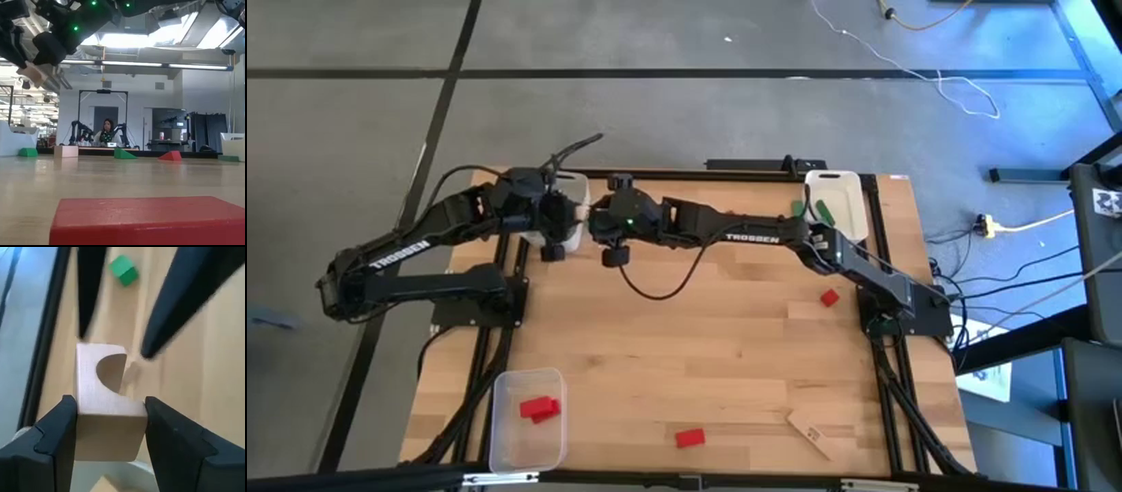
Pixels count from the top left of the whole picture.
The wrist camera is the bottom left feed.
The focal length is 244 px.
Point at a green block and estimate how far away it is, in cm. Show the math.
Pixel: (122, 270)
Edge pixels: (116, 278), (132, 262)
Size in the image = sqrt((132 - 116)^2 + (278 - 262)^2) = 23 px
Actual size: about 3.6 cm
Depth = focal length * actual size / size in the image = 244 * 3.6 / 23 = 38.2 cm
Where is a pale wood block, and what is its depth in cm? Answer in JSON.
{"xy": [103, 403], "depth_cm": 10.6}
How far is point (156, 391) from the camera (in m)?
0.314
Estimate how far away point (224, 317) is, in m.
0.300
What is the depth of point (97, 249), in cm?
8.7
